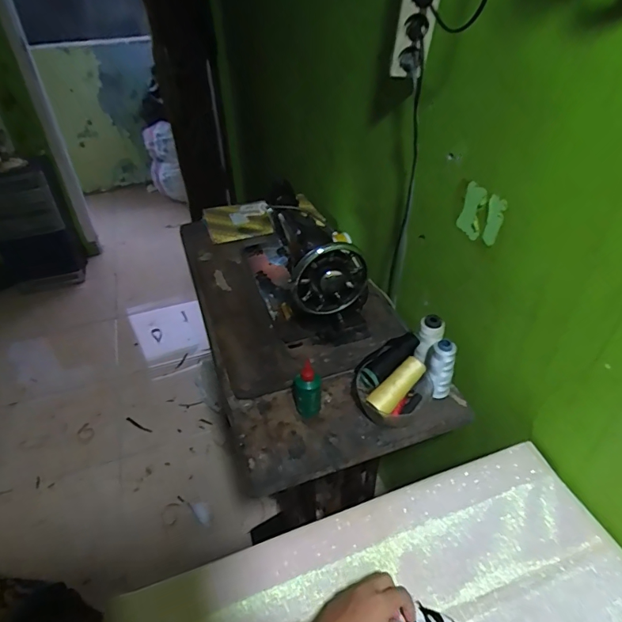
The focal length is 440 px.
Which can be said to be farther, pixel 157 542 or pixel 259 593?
pixel 157 542

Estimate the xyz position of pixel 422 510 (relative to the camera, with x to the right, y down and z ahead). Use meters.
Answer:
(0.153, 0.272, 0.604)

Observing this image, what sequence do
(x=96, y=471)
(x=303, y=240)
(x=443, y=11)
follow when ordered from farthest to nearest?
(x=96, y=471), (x=303, y=240), (x=443, y=11)

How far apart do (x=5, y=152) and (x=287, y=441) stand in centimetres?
183.6

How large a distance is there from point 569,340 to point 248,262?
71.1cm

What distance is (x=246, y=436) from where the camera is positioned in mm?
714

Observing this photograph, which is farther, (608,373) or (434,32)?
(434,32)

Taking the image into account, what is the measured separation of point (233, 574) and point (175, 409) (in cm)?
120.2

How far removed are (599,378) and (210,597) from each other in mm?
540

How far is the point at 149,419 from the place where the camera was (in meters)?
1.624

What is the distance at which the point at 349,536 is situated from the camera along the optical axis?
0.579 meters

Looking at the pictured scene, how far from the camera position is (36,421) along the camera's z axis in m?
1.609

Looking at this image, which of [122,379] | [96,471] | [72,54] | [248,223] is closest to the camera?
[248,223]

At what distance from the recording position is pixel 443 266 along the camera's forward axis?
815 millimetres

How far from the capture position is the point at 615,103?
17.79 inches

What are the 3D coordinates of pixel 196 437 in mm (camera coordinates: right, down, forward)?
(-406, 448, 1572)

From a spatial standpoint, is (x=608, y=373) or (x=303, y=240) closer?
(x=608, y=373)

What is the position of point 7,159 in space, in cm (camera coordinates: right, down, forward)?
(-124.3, -62.1, 181.3)

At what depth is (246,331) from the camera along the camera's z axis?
0.856m

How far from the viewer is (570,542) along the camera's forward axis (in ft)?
1.877

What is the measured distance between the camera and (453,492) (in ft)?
2.033

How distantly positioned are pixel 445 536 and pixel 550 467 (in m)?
0.200

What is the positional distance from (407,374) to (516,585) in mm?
306
